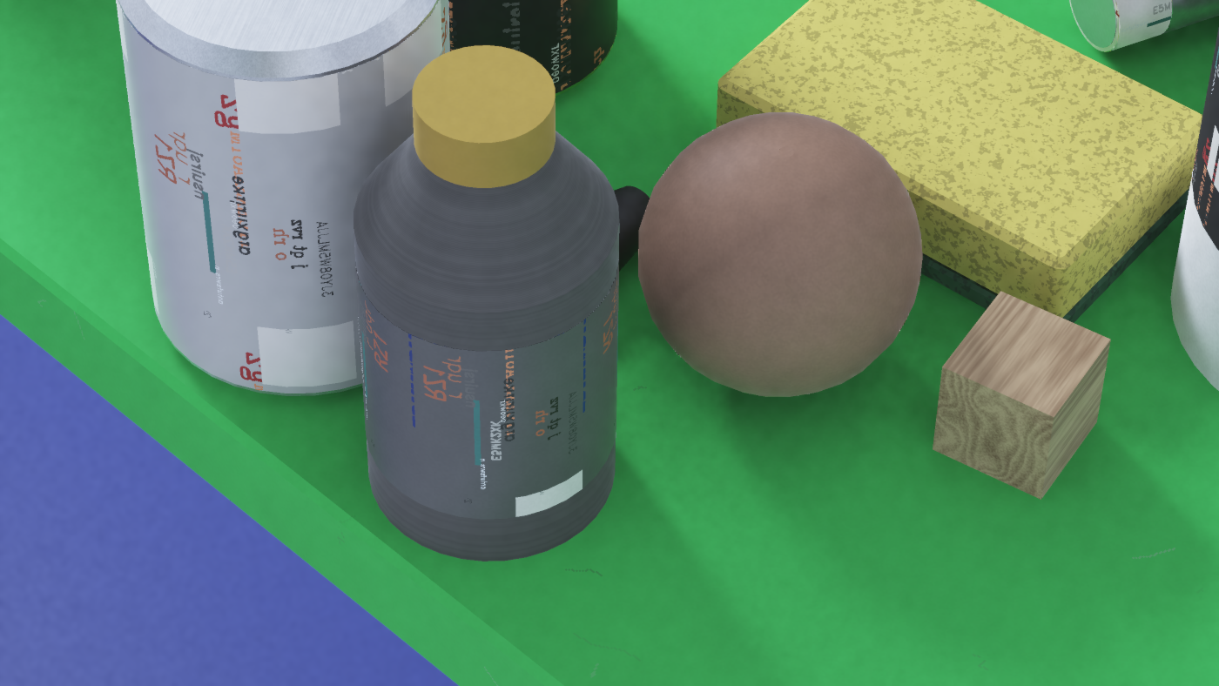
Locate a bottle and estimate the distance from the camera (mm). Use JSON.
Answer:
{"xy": [488, 316], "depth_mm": 737}

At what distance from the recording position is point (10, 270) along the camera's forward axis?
86.6cm

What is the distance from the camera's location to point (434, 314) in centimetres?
73.9

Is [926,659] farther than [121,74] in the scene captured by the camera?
No

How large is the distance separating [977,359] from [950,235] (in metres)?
0.051

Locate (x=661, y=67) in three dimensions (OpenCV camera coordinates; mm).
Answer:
(14, -72, 911)

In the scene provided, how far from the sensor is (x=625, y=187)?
861 millimetres

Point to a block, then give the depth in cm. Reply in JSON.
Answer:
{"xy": [1020, 394], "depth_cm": 79.4}

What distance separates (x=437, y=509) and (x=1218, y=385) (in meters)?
0.192

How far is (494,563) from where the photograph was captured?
0.796m

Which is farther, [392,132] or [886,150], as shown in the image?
[886,150]

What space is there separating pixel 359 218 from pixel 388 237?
1.3cm

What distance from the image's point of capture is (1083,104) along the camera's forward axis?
0.862 metres

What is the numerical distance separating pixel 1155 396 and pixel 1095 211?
0.047 meters

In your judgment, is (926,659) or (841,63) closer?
(926,659)

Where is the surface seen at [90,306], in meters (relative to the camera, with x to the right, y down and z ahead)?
(-0.127, -0.009, 0.850)

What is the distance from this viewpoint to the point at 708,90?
2.969 ft

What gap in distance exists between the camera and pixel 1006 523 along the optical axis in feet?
2.643

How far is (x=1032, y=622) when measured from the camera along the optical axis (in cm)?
78.6
